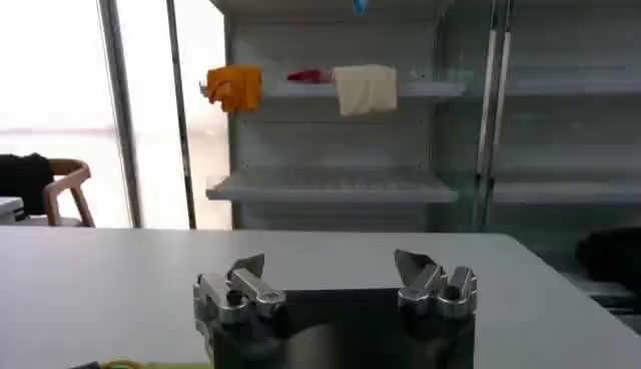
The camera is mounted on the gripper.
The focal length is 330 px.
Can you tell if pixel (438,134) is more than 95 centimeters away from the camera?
yes
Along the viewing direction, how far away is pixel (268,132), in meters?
That's 1.501 meters.
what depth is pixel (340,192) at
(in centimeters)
Approximately 117.5 centimeters.
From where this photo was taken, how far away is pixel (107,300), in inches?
Roughly 16.7 inches from the viewpoint.
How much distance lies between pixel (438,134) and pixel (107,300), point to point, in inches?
It comes to 52.0 inches.
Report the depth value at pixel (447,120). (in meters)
Maybe 1.311 meters.
